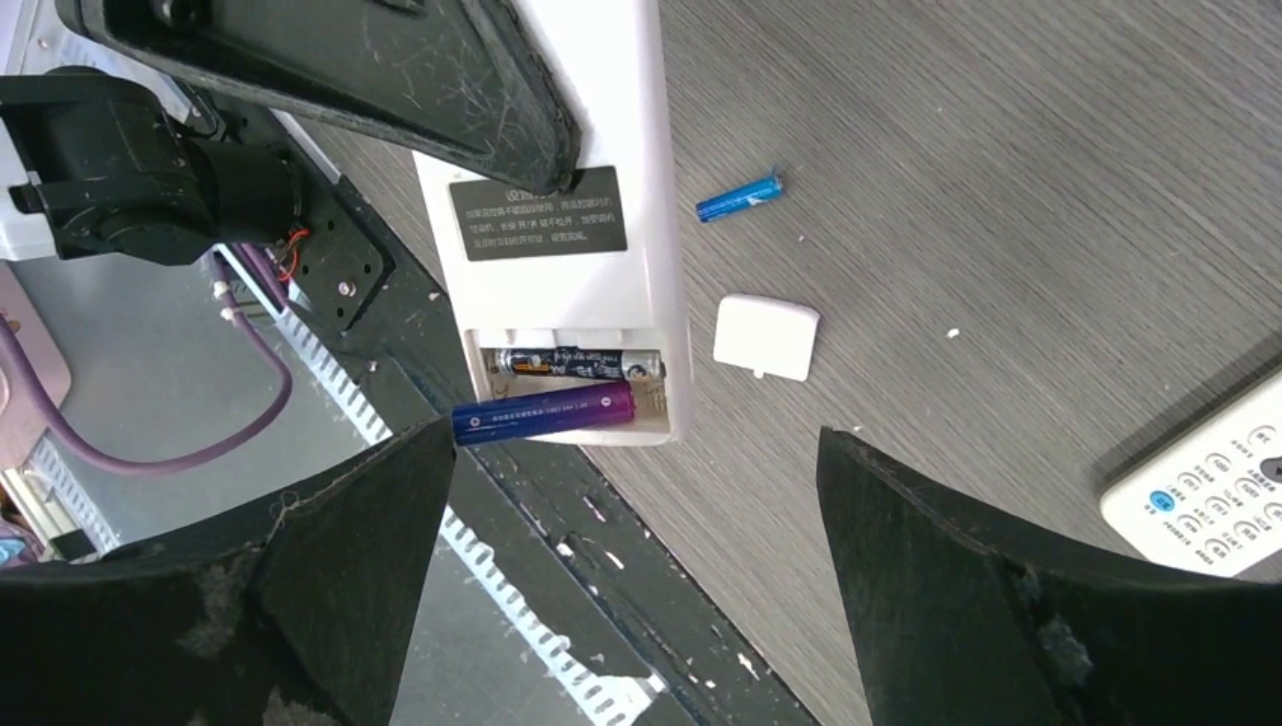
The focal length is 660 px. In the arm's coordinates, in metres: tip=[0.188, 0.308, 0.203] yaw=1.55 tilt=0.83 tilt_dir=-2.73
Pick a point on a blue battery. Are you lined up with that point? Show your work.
Blue battery: pixel (762, 189)
Spot straight below the gripper: (641, 433)
Offset right in the picture ≈ -0.019 m (measured parallel to the ground, though from here the point appears right of the landing spot)
Offset up in the picture ≈ 0.075 m
Picture right, in the arm's axes = (cos(yaw), sin(yaw)) = (cos(1.55), sin(1.55)) = (0.021, 1.000)
Picture up, in the arm's axes = (-sin(yaw), cos(yaw)) = (-1.000, 0.021)
Move = offset right · picture right + offset up · picture up = -0.019 · (0.021, 1.000) + 0.075 · (-1.000, 0.021) = (-0.075, -0.017) m
Goal = tip + move = (0.188, 0.308) + (-0.075, -0.017) = (0.113, 0.291) m
Distance to move = √((-0.075)² + (-0.017)²) = 0.077 m
Lined up (within 0.02 m)? 0.077 ≥ 0.02, so no
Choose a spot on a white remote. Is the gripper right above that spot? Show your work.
White remote: pixel (1190, 507)
Spot straight below the gripper: (641, 433)
Offset right in the picture ≈ 0.153 m
Offset up in the picture ≈ -0.051 m
Picture right, in the arm's axes = (cos(yaw), sin(yaw)) = (cos(1.55), sin(1.55)) = (0.021, 1.000)
Picture up, in the arm's axes = (-sin(yaw), cos(yaw)) = (-1.000, 0.021)
Move = offset right · picture right + offset up · picture up = 0.153 · (0.021, 1.000) + (-0.051) · (-1.000, 0.021) = (0.054, 0.152) m
Goal = tip + move = (0.188, 0.308) + (0.054, 0.152) = (0.242, 0.460) m
Distance to move = √(0.054² + 0.152²) = 0.161 m
Lined up (within 0.02 m)? 0.161 ≥ 0.02, so no
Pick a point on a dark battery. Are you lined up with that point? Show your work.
Dark battery: pixel (563, 362)
Spot straight below the gripper: (641, 433)
Offset right in the picture ≈ -0.017 m
Offset up in the picture ≈ 0.018 m
Picture right, in the arm's axes = (cos(yaw), sin(yaw)) = (cos(1.55), sin(1.55)) = (0.021, 1.000)
Picture up, in the arm's axes = (-sin(yaw), cos(yaw)) = (-1.000, 0.021)
Move = offset right · picture right + offset up · picture up = -0.017 · (0.021, 1.000) + 0.018 · (-1.000, 0.021) = (-0.018, -0.017) m
Goal = tip + move = (0.188, 0.308) + (-0.018, -0.017) = (0.170, 0.291) m
Distance to move = √((-0.018)² + (-0.017)²) = 0.025 m
Lined up (within 0.02 m)? 0.025 ≥ 0.02, so no
